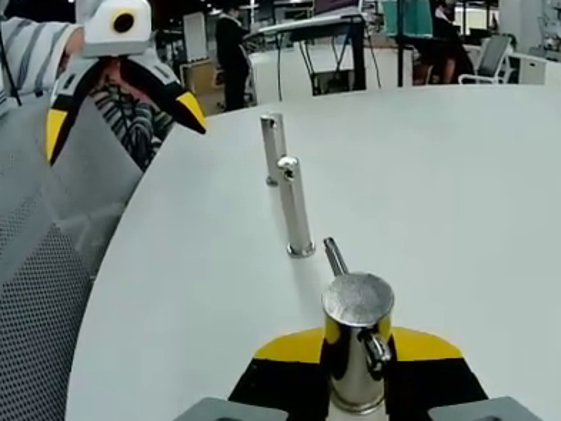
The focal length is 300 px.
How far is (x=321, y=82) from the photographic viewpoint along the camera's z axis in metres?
2.08

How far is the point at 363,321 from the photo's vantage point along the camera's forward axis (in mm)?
78

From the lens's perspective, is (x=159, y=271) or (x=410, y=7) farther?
(x=410, y=7)

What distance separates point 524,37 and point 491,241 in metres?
6.09

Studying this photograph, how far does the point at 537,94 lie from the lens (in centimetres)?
53.5

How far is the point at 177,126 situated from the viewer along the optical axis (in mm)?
576

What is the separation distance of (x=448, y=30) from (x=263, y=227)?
2.17 metres

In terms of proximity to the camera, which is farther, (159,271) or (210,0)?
(210,0)

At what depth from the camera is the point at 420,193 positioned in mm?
234

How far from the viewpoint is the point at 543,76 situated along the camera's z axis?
2.04m

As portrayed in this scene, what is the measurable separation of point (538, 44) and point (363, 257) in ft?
19.99

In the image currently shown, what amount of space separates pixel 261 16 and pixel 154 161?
546.9 cm

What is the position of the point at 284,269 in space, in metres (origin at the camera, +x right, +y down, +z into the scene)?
(0.002, 0.037, 0.188)

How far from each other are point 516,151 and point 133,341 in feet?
1.35

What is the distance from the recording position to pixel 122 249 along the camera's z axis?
0.23 metres

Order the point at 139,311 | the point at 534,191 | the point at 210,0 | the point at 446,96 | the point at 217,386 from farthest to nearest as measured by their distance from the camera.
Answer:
the point at 210,0 → the point at 446,96 → the point at 534,191 → the point at 139,311 → the point at 217,386

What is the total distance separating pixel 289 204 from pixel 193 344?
0.315 ft

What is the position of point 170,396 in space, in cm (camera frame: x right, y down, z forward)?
(-5.9, 9.0, 12.2)

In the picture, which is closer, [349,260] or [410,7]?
[349,260]

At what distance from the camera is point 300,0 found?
464.6 centimetres

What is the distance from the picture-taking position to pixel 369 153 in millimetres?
318

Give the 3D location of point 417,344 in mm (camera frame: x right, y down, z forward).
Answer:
(44, 46, 86)

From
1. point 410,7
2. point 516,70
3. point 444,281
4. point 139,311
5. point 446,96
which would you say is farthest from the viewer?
point 516,70
